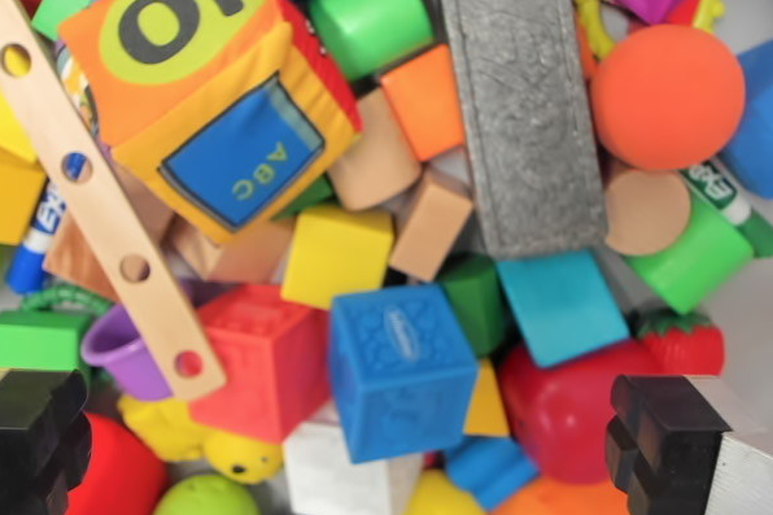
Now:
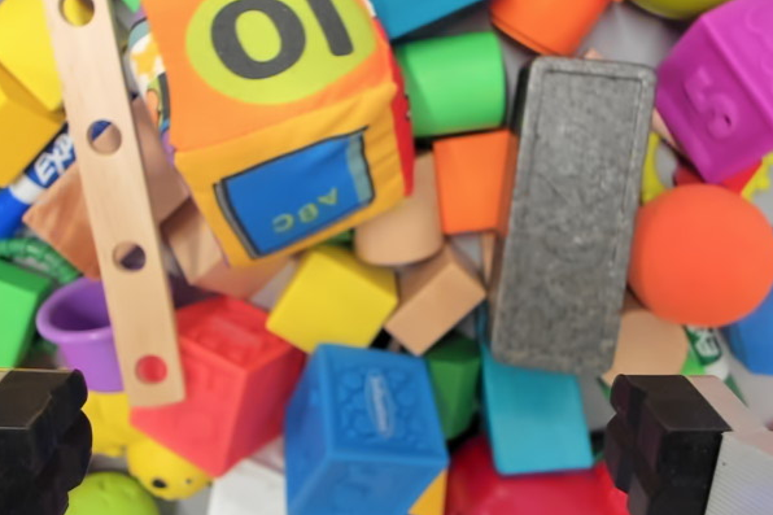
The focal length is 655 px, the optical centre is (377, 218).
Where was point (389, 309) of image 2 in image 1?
[388, 246]
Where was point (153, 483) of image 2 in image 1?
[233, 470]
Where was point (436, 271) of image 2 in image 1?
[419, 197]
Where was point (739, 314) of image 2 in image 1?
[722, 141]
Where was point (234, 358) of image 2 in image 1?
[257, 332]
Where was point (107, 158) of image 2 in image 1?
[85, 186]
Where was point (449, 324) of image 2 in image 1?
[448, 244]
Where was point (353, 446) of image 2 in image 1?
[382, 377]
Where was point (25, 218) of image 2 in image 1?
[44, 266]
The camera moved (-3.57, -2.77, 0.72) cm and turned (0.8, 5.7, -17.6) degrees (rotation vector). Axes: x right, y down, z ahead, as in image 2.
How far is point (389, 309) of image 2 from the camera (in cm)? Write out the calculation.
Match in image 1: (388, 246)
Lens distortion: small
Without the rotation = (388, 246) rotated by (-0.8, -5.7, 17.6) degrees = (313, 247)
Disparity in x = 313 - 389 = -76 px
Pixels from centre = 313 - 377 = -64 px
Depth = (focal length * move right - pixels from centre * move ahead) / disparity = (655 * (-3.57) - (-64) * 0.72) / (-76) = (-2338.35 - (-46.08)) / (-76) = -2292.27 / (-76) = 30.2 cm
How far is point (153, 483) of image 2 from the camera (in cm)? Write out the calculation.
Match in image 1: (233, 470)
Lens distortion: small
Without the rotation = (233, 470) rotated by (-0.8, -5.7, 17.6) degrees = (88, 421)
Disparity in x = 88 - 153 = -65 px
Pixels from centre = 88 - 377 = -289 px
Depth = (focal length * move right - pixels from centre * move ahead) / disparity = (655 * (-3.57) - (-289) * 0.72) / (-65) = (-2338.35 - (-208.08)) / (-65) = -2130.27 / (-65) = 32.8 cm
